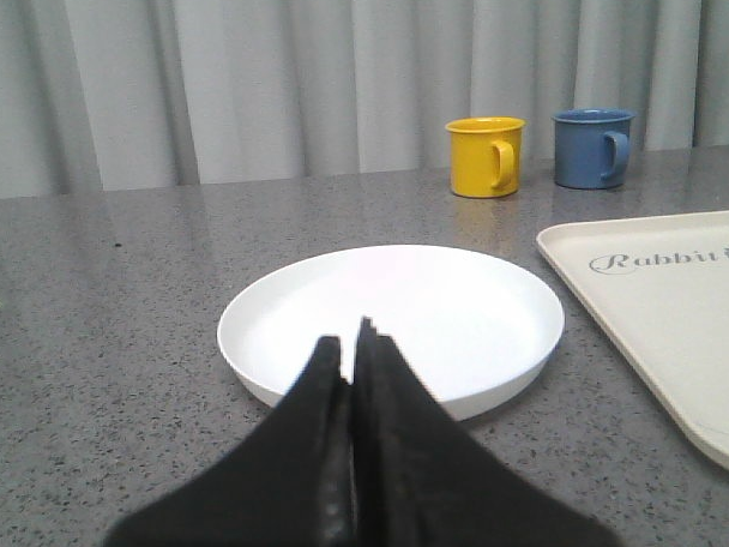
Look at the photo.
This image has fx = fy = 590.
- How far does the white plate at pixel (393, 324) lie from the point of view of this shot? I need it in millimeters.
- Roughly 349 millimeters.
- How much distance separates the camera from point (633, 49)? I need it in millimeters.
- 679 millimeters or so.
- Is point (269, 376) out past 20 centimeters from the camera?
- Yep.
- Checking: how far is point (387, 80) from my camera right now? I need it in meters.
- It's roughly 0.675 meters from the lens.
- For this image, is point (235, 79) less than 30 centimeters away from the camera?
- Nope.
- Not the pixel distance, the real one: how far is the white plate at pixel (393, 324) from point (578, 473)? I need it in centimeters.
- approx 14.3 centimeters
